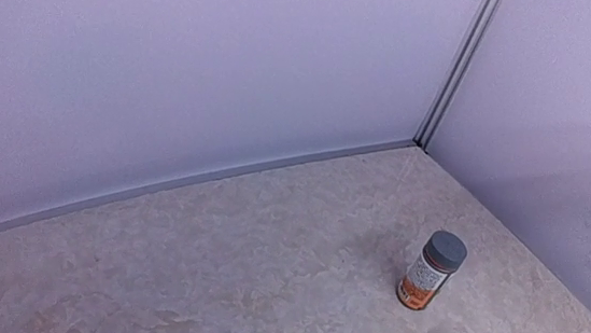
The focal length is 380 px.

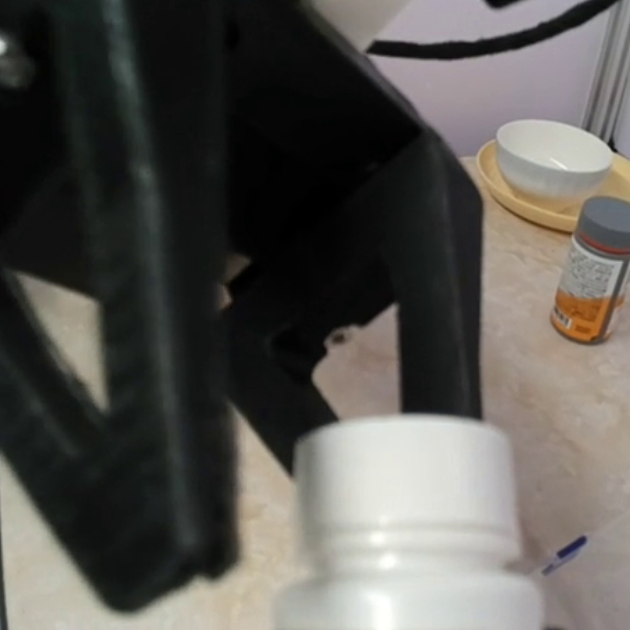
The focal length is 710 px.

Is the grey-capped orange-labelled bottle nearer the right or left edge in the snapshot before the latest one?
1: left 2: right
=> 2: right
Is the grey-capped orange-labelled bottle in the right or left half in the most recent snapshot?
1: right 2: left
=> 1: right
